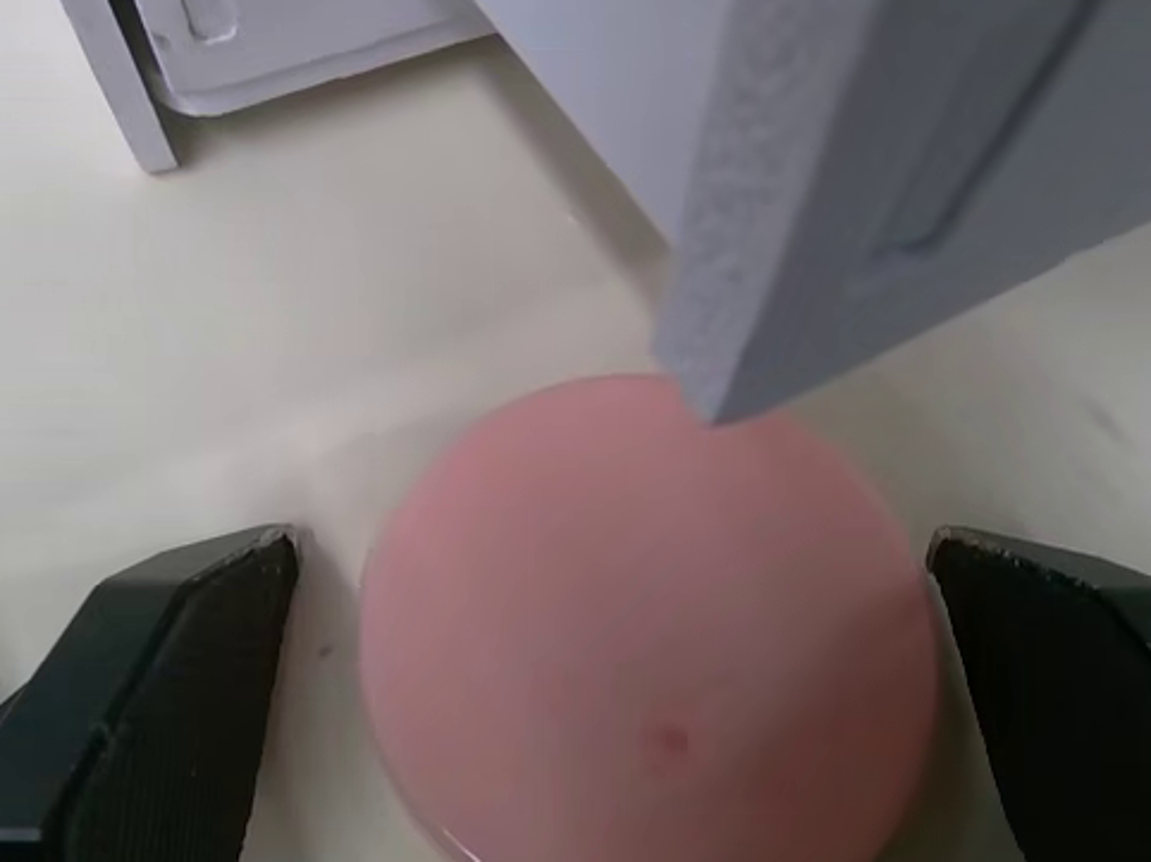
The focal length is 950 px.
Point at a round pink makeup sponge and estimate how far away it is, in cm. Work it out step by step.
Position in the image: (653, 638)
Endpoints: (364, 582), (927, 742)
Size in the image = √((927 − 364)² + (742 − 582)²) = 585 px
Physical size ≈ 5.1 cm
Depth = focal length × physical size ÷ size in the image = 950 × 5.1 ÷ 585 = 8.3 cm
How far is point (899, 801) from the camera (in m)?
0.077
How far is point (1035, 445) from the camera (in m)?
0.103
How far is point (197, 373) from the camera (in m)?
0.108
